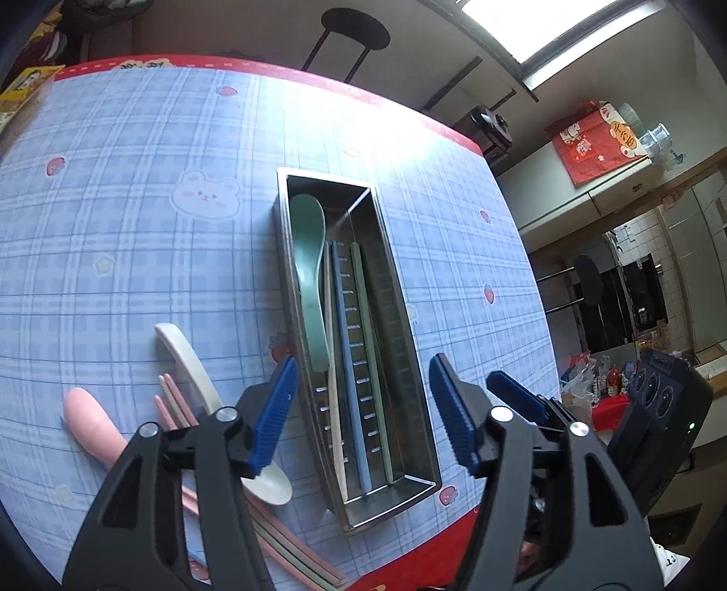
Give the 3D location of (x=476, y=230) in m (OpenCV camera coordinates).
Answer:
(0.182, -0.099, 0.416)

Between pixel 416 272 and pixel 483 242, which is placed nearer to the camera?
pixel 416 272

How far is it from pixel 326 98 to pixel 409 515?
52.4 centimetres

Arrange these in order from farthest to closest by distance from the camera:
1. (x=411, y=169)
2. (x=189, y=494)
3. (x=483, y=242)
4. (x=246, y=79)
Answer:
1. (x=483, y=242)
2. (x=411, y=169)
3. (x=246, y=79)
4. (x=189, y=494)

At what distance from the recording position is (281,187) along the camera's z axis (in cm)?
20.2

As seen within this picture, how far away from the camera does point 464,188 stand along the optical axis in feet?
1.460

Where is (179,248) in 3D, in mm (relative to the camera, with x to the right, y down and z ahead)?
(-143, -34, 183)

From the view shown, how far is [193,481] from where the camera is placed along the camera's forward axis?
5.26 inches

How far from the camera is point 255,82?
27.7 centimetres

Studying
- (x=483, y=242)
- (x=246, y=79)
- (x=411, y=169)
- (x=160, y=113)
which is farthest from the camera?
(x=483, y=242)

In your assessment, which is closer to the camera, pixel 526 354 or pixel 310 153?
pixel 310 153

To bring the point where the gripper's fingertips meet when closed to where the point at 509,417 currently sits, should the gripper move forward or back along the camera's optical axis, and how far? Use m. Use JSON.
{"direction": "back", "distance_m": 0.059}

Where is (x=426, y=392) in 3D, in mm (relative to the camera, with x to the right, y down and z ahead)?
(63, 100, 262)

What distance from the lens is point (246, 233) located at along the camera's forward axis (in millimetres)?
218

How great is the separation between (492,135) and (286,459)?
1.330 meters

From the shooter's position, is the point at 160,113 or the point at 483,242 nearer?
the point at 160,113

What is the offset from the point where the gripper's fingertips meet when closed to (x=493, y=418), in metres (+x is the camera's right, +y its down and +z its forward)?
(0.039, 0.003, -0.060)

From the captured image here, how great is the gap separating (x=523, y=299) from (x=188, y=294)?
0.482 m

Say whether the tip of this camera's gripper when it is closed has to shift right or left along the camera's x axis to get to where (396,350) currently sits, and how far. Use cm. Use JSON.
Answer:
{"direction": "right", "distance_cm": 2.8}

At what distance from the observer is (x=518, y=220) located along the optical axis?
1606 millimetres

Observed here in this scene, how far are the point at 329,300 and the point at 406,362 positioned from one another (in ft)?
0.270

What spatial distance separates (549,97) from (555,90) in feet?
0.239

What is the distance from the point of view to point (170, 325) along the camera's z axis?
15.6 centimetres

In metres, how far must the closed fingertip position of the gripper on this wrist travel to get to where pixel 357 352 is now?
0.108

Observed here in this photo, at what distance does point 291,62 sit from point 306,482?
124.9cm

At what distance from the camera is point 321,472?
0.559ft

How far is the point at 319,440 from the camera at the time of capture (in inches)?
6.25
